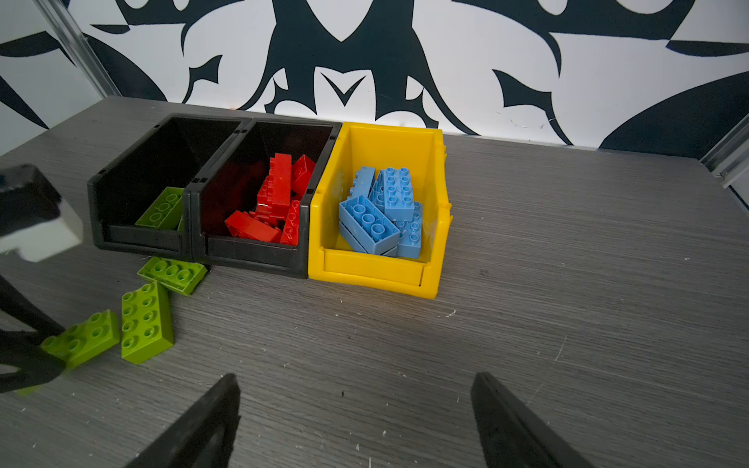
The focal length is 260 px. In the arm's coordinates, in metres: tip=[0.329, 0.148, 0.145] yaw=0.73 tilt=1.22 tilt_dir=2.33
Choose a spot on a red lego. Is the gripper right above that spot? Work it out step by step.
Red lego: at (302, 168)
Where the gripper would land: (371, 442)
Gap right in the image ≈ -0.068 m
Gap up in the image ≈ 0.242 m
Image right, in the arm's axes = (cos(yaw), sin(yaw)) = (cos(0.73), sin(0.73)) = (0.745, 0.667)
Image up, in the arm's axes = (-sin(yaw), cos(yaw)) = (-0.667, 0.745)
Move = gap right × image right + gap up × image up = -0.068 × (0.745, 0.667) + 0.242 × (-0.667, 0.745) = (-0.212, 0.135) m
New position = tip + move = (0.329, 0.148) + (-0.212, 0.135) = (0.117, 0.283) m
Length of the move = √((-0.212)² + 0.135²) = 0.251 m
Lined up (within 0.02 m)? 0.251 ≥ 0.02, so no
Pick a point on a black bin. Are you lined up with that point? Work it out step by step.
Black bin: at (224, 189)
Where the gripper would land: (371, 442)
Gap right in the image ≈ -0.146 m
Gap up in the image ≈ 0.202 m
Image right, in the arm's axes = (cos(yaw), sin(yaw)) = (cos(0.73), sin(0.73)) = (0.745, 0.667)
Image up, in the arm's axes = (-sin(yaw), cos(yaw)) = (-0.667, 0.745)
Move = gap right × image right + gap up × image up = -0.146 × (0.745, 0.667) + 0.202 × (-0.667, 0.745) = (-0.244, 0.053) m
New position = tip + move = (0.329, 0.148) + (-0.244, 0.053) = (0.085, 0.201) m
Length of the move = √((-0.244)² + 0.053²) = 0.250 m
Lined up (within 0.02 m)? 0.250 ≥ 0.02, so no
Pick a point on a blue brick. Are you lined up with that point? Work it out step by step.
Blue brick: at (375, 233)
Where the gripper would land: (371, 442)
Gap right in the image ≈ 0.013 m
Gap up in the image ≈ 0.147 m
Image right, in the arm's axes = (cos(yaw), sin(yaw)) = (cos(0.73), sin(0.73)) = (0.745, 0.667)
Image up, in the arm's axes = (-sin(yaw), cos(yaw)) = (-0.667, 0.745)
Move = gap right × image right + gap up × image up = 0.013 × (0.745, 0.667) + 0.147 × (-0.667, 0.745) = (-0.088, 0.118) m
New position = tip + move = (0.329, 0.148) + (-0.088, 0.118) = (0.241, 0.266) m
Length of the move = √((-0.088)² + 0.118²) = 0.147 m
Lined up (within 0.02 m)? 0.147 ≥ 0.02, so no
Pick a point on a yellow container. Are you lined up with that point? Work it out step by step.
Yellow container: at (380, 147)
Where the gripper would land: (371, 442)
Gap right in the image ≈ 0.027 m
Gap up in the image ≈ 0.268 m
Image right, in the arm's axes = (cos(yaw), sin(yaw)) = (cos(0.73), sin(0.73)) = (0.745, 0.667)
Image up, in the arm's axes = (-sin(yaw), cos(yaw)) = (-0.667, 0.745)
Move = gap right × image right + gap up × image up = 0.027 × (0.745, 0.667) + 0.268 × (-0.667, 0.745) = (-0.159, 0.218) m
New position = tip + move = (0.329, 0.148) + (-0.159, 0.218) = (0.170, 0.366) m
Length of the move = √((-0.159)² + 0.218²) = 0.270 m
Lined up (within 0.02 m)? 0.270 ≥ 0.02, so no
